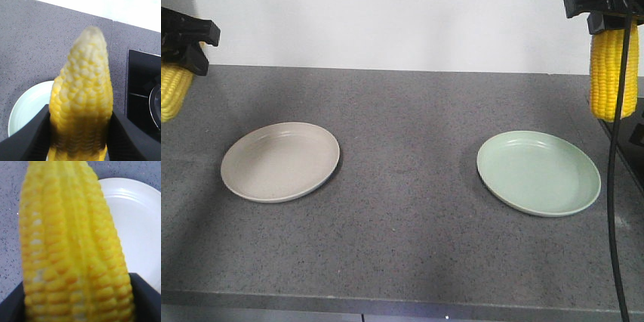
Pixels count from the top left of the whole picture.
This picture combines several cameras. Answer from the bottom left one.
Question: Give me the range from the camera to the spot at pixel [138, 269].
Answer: That's 35.2 cm.

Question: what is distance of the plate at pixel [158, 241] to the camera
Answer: I'd estimate 36.3 cm.

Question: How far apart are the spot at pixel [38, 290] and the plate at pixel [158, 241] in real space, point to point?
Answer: Straight line: 30.6 cm.

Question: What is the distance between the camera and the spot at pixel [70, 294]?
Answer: Maybe 8.5 cm.

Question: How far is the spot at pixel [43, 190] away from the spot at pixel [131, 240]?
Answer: roughly 28.7 cm

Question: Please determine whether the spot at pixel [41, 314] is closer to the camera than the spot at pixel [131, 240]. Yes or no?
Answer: Yes

